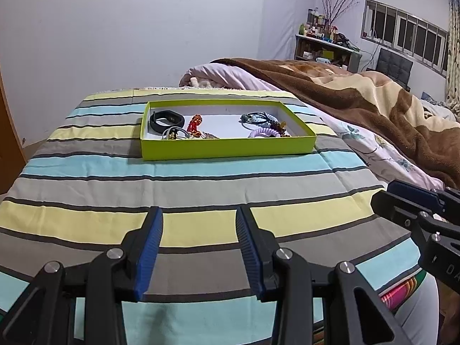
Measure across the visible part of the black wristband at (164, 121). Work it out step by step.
Physical span ≈ 6.1 cm
Edges: (149, 123), (184, 119)
Span in pixels = √((184 − 149)² + (123 − 119)²) = 35 px
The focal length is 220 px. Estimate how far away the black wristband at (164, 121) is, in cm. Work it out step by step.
Depth = focal length × physical span ÷ span in pixels = 220 × 6.1 ÷ 35 = 38.3 cm
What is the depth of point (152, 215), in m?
0.109
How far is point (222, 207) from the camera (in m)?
0.240
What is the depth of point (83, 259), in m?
0.170
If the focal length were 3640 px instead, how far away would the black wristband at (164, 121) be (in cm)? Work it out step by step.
Depth = focal length × physical span ÷ span in pixels = 3640 × 6.1 ÷ 35 = 634.4 cm
